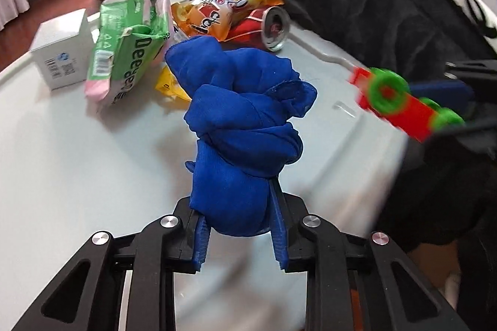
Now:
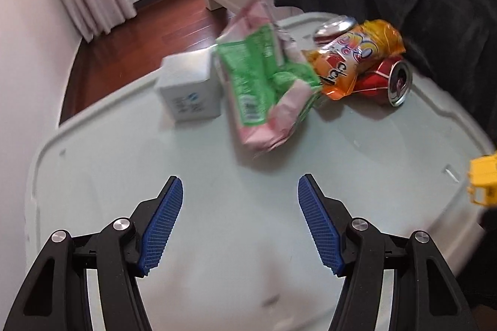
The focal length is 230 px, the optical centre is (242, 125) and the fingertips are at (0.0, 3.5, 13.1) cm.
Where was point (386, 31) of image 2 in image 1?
out of view
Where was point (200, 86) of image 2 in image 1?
[71, 44]
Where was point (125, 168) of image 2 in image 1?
[6, 147]
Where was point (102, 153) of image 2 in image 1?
out of view
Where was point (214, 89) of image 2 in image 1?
[88, 50]
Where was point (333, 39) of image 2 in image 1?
out of view
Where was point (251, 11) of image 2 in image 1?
out of view
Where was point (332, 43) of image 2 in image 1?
out of view
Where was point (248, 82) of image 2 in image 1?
[111, 38]
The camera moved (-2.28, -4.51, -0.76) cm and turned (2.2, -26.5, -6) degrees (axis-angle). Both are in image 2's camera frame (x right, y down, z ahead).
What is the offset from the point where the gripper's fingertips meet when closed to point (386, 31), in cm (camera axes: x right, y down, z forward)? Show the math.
Same point in image 1: out of view, so can't triangulate
Depth by eye: about 23.0 cm
Right of the camera: about 18.2 cm
Down from the camera: about -11.9 cm
From the fingertips = (right, down, depth) - fingertips = (18.2, -11.9, 23.0) - (0.0, 3.5, 13.1) = (18.2, -15.4, 9.9) cm
Between the fingers? no
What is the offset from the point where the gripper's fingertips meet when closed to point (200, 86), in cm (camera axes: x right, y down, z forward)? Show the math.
Same point in image 1: (71, 44)
Lens distortion: too large to triangulate
Depth by eye: about 23.6 cm
Right of the camera = (x - centre x) * depth / focal length = (200 - 242) * 23.6 / 230 = -4.3 cm
Down from the camera = (y - centre y) * depth / focal length = (86 - 125) * 23.6 / 230 = -4.0 cm
From the fingertips = (right, down, depth) - fingertips = (-4.3, -4.0, 23.6) - (0.0, 3.5, 13.1) = (-4.3, -7.5, 10.5) cm
Between the fingers? no
